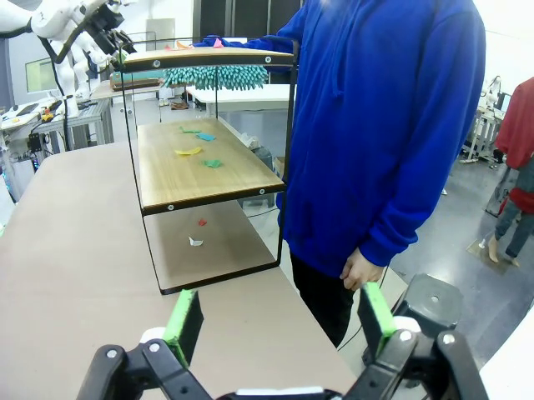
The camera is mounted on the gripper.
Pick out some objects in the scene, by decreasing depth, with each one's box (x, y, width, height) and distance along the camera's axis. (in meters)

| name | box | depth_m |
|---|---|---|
| white table | [460, 106, 44, 57] | 3.573 |
| white table | [90, 80, 72, 20] | 2.094 |
| white table | [33, 98, 80, 52] | 1.935 |
| white table | [186, 84, 104, 33] | 1.913 |
| green paper scrap | [203, 159, 19, 9] | 0.486 |
| white table | [0, 143, 355, 257] | 0.450 |

